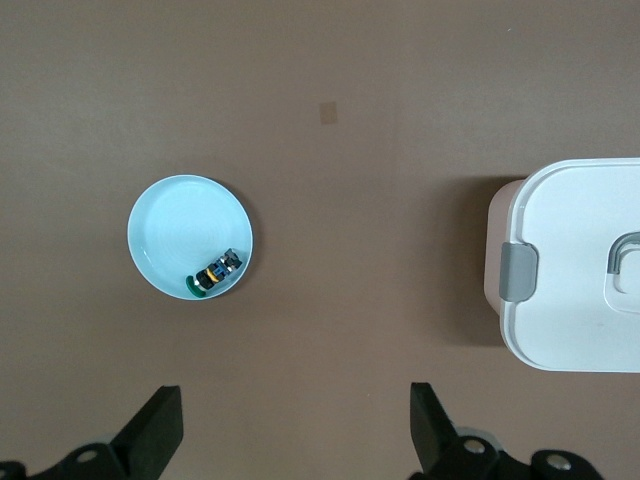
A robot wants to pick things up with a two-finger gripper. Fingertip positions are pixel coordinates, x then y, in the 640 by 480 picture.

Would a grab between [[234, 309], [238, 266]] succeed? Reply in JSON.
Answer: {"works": false, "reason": "finger_hits_object"}

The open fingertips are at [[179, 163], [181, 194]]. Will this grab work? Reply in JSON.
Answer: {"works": true}

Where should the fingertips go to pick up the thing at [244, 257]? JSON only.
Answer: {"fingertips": [[202, 260], [219, 299]]}

